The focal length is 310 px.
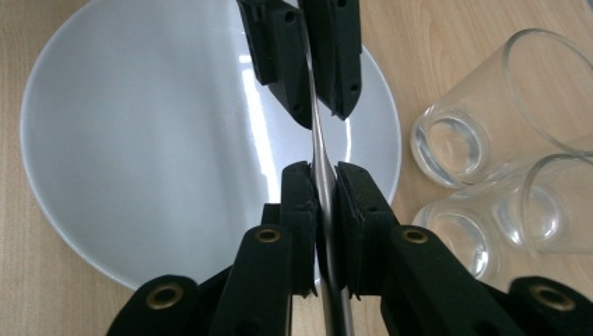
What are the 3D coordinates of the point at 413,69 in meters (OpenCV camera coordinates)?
(0.096, -0.080, 0.246)

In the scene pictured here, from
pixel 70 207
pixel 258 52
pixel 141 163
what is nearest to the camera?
pixel 258 52

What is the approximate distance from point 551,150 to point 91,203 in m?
0.22

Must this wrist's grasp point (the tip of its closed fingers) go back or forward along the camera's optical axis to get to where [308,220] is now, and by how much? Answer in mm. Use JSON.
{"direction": "back", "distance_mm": 39}

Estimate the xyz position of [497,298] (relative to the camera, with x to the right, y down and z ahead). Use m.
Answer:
(0.039, 0.025, 0.059)

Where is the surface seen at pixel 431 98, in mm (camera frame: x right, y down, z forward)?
(108, -55, 241)

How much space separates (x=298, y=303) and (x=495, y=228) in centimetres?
14.6

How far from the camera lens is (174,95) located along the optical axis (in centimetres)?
18.0

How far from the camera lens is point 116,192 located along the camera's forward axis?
0.15 metres

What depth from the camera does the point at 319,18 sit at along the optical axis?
3.81 inches

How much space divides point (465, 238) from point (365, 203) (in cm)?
16.6

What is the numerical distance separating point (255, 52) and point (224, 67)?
10.3cm

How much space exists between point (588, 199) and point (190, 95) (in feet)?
0.85

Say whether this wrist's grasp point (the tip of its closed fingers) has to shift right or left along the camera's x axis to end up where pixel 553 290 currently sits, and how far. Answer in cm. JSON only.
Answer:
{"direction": "right", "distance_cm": 3.8}

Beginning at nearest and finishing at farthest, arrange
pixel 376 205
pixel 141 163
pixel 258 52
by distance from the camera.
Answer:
pixel 376 205 < pixel 258 52 < pixel 141 163

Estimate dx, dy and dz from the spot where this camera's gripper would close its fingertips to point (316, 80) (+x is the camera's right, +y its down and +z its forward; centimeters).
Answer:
(-0.1, -4.0, 0.3)

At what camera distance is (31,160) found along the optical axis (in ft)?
0.44

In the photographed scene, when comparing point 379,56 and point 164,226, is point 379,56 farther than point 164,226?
Yes

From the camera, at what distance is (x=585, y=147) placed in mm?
164

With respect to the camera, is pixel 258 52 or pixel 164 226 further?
pixel 164 226

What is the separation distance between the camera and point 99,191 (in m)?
0.15

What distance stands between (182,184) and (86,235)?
50 mm

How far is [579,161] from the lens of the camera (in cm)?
14.1

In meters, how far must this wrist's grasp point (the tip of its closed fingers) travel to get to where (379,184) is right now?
0.08

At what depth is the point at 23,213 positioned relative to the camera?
14.9 cm

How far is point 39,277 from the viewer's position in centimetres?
14.2

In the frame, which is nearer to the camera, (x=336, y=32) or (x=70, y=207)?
(x=336, y=32)
